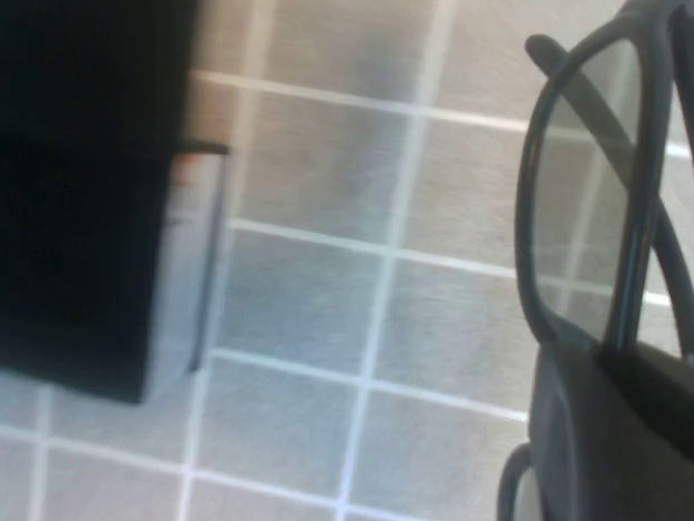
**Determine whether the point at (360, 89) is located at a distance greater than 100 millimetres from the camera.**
Yes

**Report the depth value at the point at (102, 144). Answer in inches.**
6.3 inches

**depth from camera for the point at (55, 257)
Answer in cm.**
16.5 centimetres

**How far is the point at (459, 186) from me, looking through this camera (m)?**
0.182 metres

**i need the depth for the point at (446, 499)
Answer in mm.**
192 millimetres

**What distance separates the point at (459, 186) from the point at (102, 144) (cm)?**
9.2 centimetres

